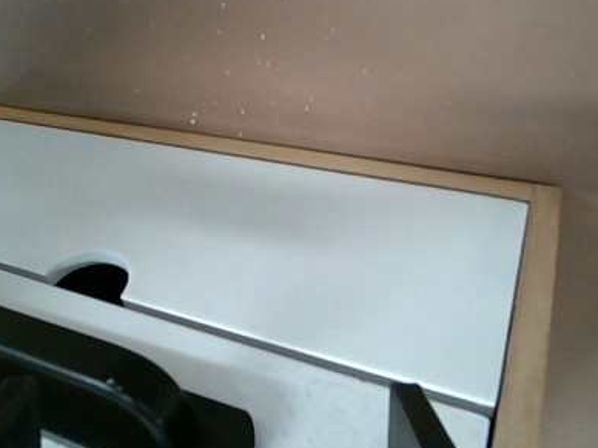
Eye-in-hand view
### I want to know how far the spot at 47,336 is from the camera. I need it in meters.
Roughly 0.185 meters.

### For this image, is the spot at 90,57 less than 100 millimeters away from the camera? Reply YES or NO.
NO.

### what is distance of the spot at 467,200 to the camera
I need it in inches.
Roughly 10.0 inches.

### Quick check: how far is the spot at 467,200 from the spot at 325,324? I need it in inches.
Roughly 3.3 inches.

